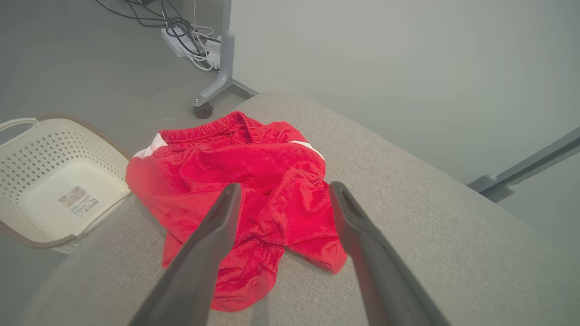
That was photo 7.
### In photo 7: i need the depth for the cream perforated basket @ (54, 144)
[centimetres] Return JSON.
{"estimate_cm": 52.3}

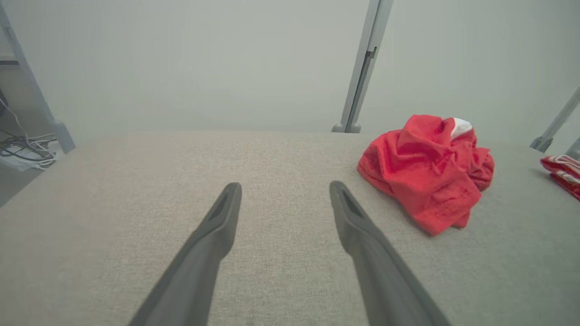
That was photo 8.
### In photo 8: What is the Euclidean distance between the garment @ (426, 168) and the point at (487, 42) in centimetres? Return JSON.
{"estimate_cm": 81.2}

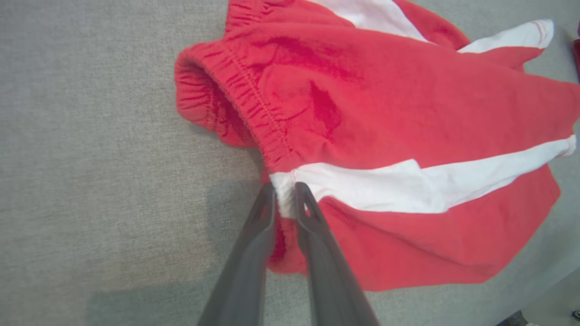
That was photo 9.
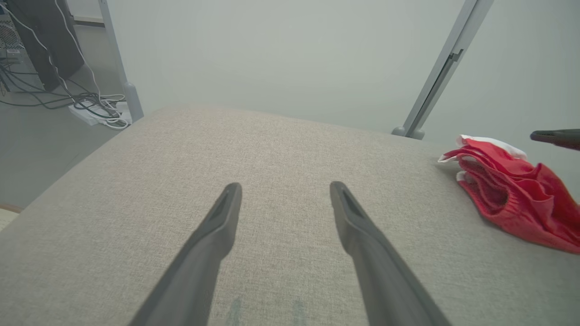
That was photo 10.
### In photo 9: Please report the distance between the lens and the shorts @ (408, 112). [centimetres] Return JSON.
{"estimate_cm": 15.4}

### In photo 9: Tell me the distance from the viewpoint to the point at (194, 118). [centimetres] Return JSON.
{"estimate_cm": 12.0}

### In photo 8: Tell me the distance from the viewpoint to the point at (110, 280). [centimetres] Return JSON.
{"estimate_cm": 18.5}

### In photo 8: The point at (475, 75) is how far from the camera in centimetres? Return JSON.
{"estimate_cm": 77.5}

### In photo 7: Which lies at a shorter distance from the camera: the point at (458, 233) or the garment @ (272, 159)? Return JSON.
{"estimate": "garment @ (272, 159)"}

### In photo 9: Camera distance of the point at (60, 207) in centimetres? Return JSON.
{"estimate_cm": 10.9}

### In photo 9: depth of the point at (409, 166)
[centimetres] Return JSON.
{"estimate_cm": 14.0}

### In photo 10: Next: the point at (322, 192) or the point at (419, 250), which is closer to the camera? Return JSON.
{"estimate": "point at (419, 250)"}

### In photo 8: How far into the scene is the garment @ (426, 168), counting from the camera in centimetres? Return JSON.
{"estimate_cm": 25.6}

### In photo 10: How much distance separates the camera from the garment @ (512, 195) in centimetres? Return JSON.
{"estimate_cm": 23.9}

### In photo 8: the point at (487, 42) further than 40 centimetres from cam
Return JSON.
{"estimate": true}

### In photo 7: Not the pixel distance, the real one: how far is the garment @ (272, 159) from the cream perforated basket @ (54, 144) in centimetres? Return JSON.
{"estimate_cm": 62.8}

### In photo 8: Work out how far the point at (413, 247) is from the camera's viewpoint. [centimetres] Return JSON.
{"estimate_cm": 23.4}

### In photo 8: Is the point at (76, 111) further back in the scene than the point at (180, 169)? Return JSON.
{"estimate": true}

